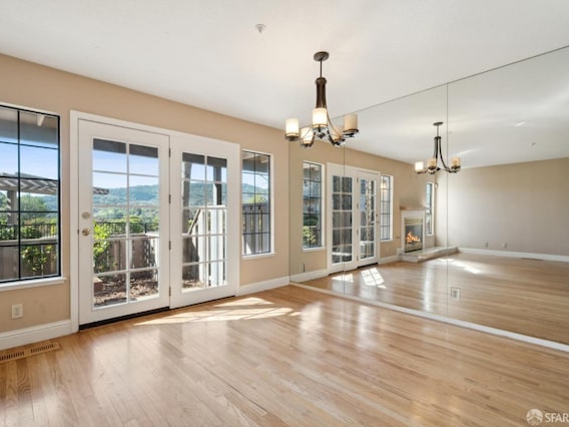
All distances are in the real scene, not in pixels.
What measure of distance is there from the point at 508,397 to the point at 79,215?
395 cm

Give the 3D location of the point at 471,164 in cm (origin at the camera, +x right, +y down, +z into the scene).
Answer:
(208, -54, 323)

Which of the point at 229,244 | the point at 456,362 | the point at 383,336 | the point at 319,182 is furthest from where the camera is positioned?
the point at 319,182

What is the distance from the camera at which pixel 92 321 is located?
296 centimetres

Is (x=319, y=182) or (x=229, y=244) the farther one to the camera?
(x=319, y=182)

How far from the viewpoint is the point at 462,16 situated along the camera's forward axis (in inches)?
84.3

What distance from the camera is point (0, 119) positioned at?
2545mm

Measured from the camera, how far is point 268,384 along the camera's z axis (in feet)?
6.65

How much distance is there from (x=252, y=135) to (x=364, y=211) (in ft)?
7.01

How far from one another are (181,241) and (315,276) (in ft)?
7.89

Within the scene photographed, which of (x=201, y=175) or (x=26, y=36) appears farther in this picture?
(x=201, y=175)

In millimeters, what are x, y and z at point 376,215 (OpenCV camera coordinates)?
(1391, 23, 4366)

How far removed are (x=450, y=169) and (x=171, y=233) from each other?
3.43 metres

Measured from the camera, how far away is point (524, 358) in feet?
8.17

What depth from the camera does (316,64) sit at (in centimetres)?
280

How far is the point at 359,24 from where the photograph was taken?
2203mm

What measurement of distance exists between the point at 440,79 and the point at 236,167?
2752 mm

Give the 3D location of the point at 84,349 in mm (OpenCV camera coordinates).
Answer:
(-1830, 1239, 2494)

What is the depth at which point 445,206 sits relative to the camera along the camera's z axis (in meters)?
3.35

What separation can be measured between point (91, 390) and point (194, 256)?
1979mm

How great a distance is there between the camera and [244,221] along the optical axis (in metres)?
4.40

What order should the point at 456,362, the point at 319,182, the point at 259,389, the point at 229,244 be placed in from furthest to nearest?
the point at 319,182
the point at 229,244
the point at 456,362
the point at 259,389

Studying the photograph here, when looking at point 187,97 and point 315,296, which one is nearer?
point 187,97
